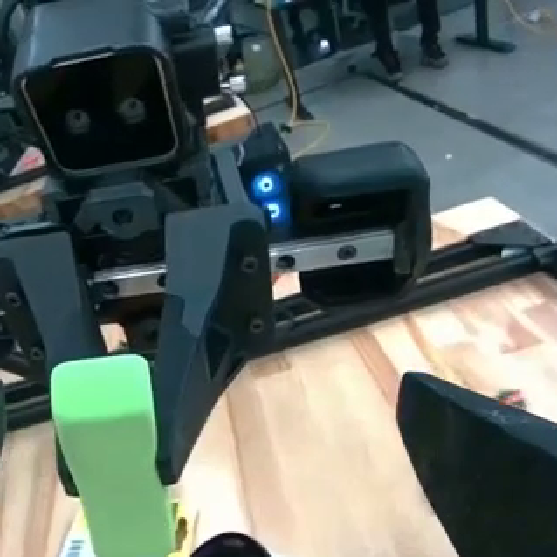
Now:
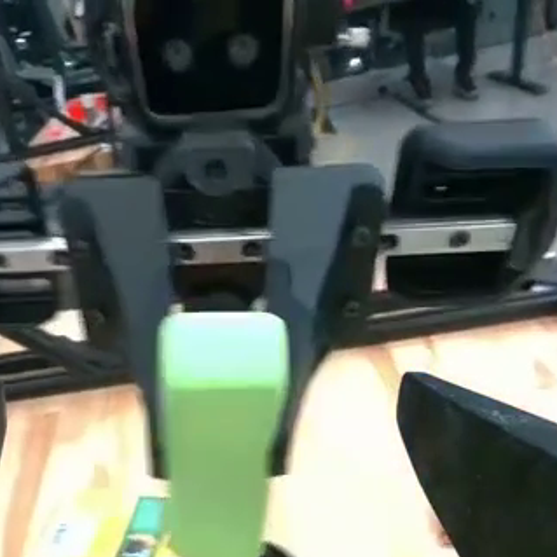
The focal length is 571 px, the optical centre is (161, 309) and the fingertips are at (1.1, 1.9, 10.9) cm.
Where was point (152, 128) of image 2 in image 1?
[69, 182]
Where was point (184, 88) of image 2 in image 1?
[89, 146]
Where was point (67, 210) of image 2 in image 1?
out of view
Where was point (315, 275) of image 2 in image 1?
[202, 306]
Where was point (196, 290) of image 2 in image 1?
[130, 318]
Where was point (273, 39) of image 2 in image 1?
[155, 100]
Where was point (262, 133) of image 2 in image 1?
[164, 177]
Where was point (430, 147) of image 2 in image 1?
[302, 178]
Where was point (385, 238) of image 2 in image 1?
[283, 258]
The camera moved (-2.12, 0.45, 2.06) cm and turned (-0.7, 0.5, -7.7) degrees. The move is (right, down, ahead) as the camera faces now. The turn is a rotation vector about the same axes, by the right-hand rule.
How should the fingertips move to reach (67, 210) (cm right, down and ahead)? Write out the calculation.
Match in image 1: out of view, so can't triangulate
Estimated depth ≈ 15.2 cm
Right of the camera = (x − centre x) × depth ÷ focal length = (67 − 161) × 15.2 ÷ 571 = -2.5 cm
Down from the camera = (y − centre y) × depth ÷ focal length = (210 − 309) × 15.2 ÷ 571 = -2.6 cm
From the fingertips = (right, down, depth) − fingertips = (-2.5, -2.6, 15.2) − (1.1, 1.9, 10.9) = (-3.6, -4.5, 4.3) cm
Between the fingers? no
